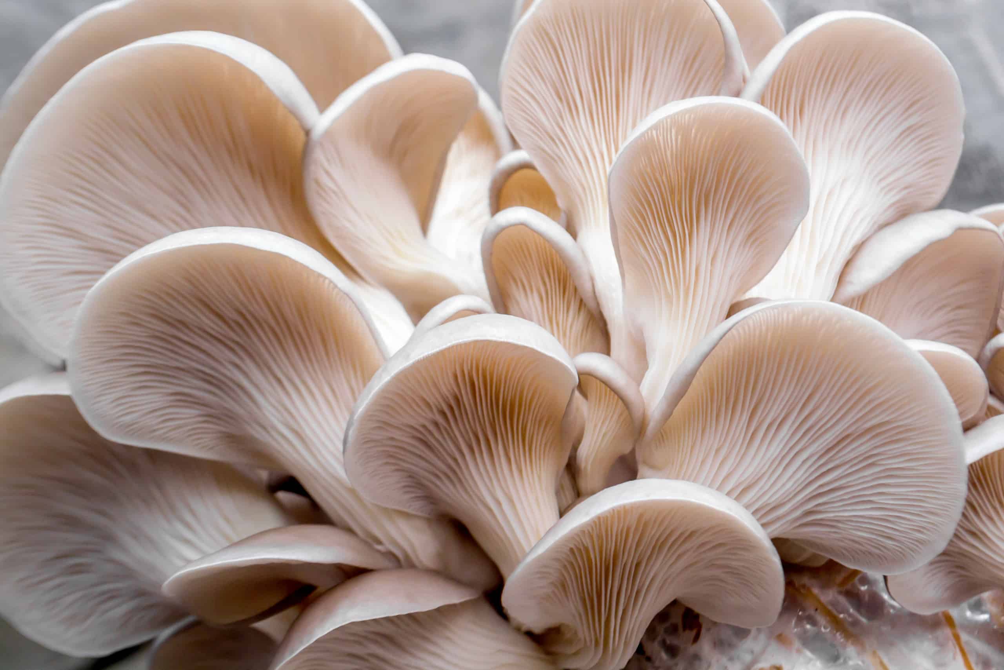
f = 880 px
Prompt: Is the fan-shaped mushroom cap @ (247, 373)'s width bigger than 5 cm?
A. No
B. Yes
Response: B

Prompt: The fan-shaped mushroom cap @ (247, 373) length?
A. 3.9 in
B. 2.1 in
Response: A

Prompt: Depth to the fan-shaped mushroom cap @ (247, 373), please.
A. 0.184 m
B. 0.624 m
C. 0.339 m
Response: A

